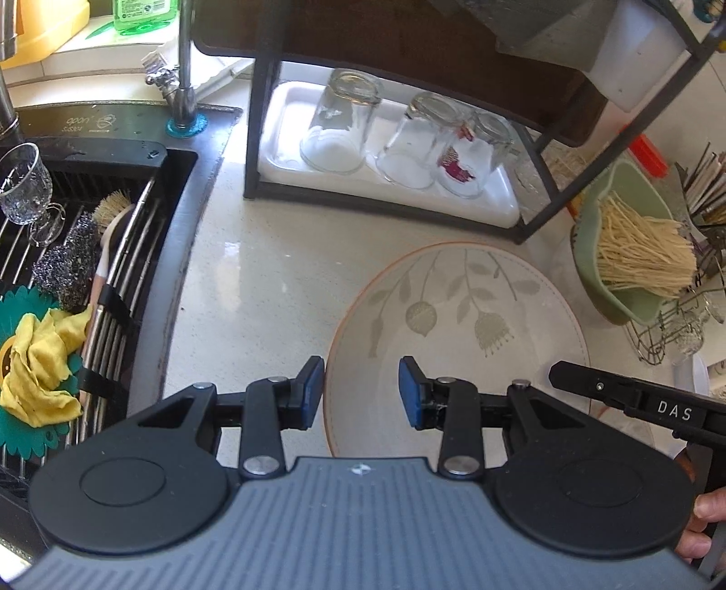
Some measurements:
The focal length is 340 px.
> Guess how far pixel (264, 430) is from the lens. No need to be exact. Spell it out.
Seventy-two millimetres
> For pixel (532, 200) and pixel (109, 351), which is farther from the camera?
Pixel (532, 200)
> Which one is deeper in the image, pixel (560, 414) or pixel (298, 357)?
Pixel (298, 357)
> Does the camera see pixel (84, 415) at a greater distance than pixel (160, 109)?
No
